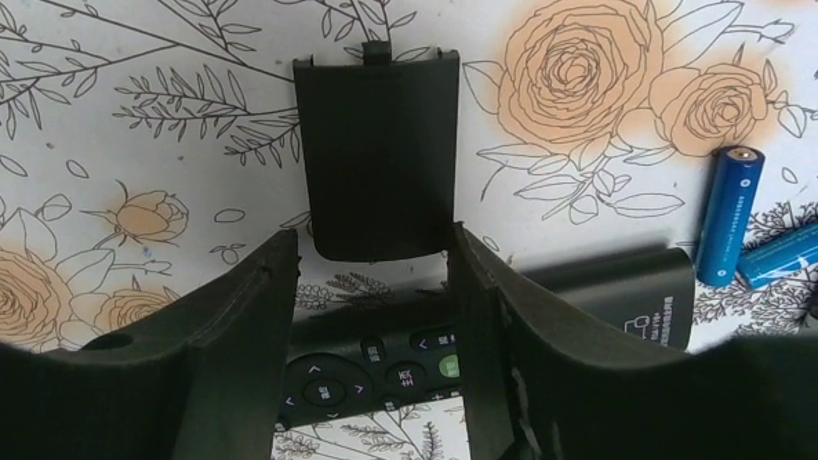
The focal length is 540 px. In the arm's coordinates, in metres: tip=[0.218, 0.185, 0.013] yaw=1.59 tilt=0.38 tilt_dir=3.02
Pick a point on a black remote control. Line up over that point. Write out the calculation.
Black remote control: at (386, 358)
Going straight down, the gripper lands at: (372, 241)
Error right in the image ~ 0.004 m
Error up in the image ~ -0.036 m
Image right, in the arm's axes = (cos(yaw), sin(yaw)) = (cos(1.59), sin(1.59)) = (-0.019, 1.000)
Image up, in the arm's axes = (-sin(yaw), cos(yaw)) = (-1.000, -0.019)
Move = error right * image right + error up * image up = 0.004 * (-0.019, 1.000) + (-0.036) * (-1.000, -0.019) = (0.036, 0.005) m
Target = tip + move = (0.218, 0.185) + (0.036, 0.005) = (0.254, 0.190) m
Distance to move = sqrt(0.036**2 + 0.005**2) = 0.036 m
Already lined up (within 0.02 m)? 0.036 >= 0.02, so no
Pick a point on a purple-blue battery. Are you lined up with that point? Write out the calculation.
Purple-blue battery: at (740, 165)
Going straight down, the gripper lands at: (372, 241)
Error right in the image ~ 0.095 m
Error up in the image ~ 0.024 m
Image right, in the arm's axes = (cos(yaw), sin(yaw)) = (cos(1.59), sin(1.59)) = (-0.019, 1.000)
Image up, in the arm's axes = (-sin(yaw), cos(yaw)) = (-1.000, -0.019)
Move = error right * image right + error up * image up = 0.095 * (-0.019, 1.000) + 0.024 * (-1.000, -0.019) = (-0.026, 0.095) m
Target = tip + move = (0.218, 0.185) + (-0.026, 0.095) = (0.192, 0.280) m
Distance to move = sqrt((-0.026)**2 + 0.095**2) = 0.098 m
Lined up (within 0.02 m)? 0.098 >= 0.02, so no
